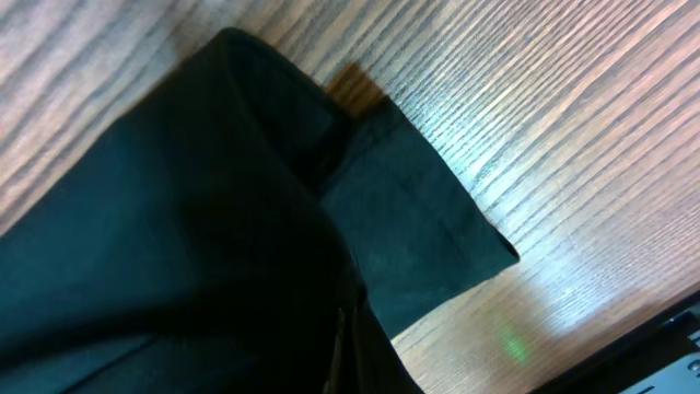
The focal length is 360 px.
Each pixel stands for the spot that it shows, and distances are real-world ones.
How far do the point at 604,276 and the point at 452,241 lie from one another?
0.380 ft

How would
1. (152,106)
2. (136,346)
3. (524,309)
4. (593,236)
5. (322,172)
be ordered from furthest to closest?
1. (524,309)
2. (593,236)
3. (136,346)
4. (322,172)
5. (152,106)

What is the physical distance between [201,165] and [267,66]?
0.04 meters

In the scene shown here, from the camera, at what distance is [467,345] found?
22.3 centimetres

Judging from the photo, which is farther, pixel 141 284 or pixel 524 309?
pixel 524 309

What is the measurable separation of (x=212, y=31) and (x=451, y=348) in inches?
8.42

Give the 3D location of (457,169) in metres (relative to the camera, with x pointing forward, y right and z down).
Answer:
(0.154, 0.048, -0.011)

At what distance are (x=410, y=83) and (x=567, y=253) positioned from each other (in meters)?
0.14

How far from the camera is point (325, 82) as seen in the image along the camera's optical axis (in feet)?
0.41

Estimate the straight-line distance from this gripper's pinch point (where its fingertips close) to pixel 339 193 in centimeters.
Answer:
6.4

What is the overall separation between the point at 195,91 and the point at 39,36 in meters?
0.04

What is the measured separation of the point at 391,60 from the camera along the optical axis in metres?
0.12

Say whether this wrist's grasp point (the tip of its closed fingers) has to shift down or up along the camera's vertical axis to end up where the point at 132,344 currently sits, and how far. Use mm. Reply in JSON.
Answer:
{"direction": "down", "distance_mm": 34}

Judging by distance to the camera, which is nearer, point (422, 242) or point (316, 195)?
point (316, 195)

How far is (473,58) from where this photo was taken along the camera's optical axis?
0.13 meters

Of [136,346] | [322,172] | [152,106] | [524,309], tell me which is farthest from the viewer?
[524,309]

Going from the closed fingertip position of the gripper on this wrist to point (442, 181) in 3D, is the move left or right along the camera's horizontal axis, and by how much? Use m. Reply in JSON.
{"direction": "right", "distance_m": 0.041}

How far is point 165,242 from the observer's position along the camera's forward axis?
0.14 metres

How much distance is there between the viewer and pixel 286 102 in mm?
125

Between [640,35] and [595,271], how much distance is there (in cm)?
13.2

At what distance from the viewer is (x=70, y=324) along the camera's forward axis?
0.15 meters

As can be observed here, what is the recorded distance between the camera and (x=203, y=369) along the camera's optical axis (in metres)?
0.17

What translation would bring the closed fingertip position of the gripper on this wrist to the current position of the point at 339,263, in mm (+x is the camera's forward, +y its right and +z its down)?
(65, -3, -4)

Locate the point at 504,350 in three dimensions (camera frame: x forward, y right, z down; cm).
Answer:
(23.4, 10.5, 10.3)

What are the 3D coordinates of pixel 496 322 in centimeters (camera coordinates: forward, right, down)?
(21.6, 9.1, 7.7)

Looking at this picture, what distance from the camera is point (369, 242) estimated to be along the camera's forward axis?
16.2 cm
